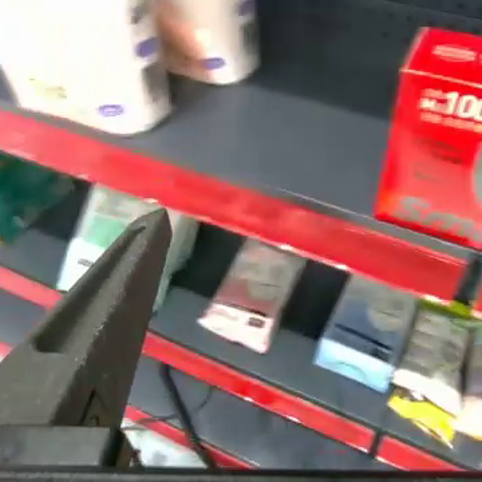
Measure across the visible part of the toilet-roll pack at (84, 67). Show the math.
True size ≈ 15.6 cm
Endpoints: (0, 67), (165, 67)
Size in pixels = 165 - 0 = 165 px
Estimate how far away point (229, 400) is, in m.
1.035
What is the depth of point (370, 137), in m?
0.417
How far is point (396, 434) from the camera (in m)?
0.640
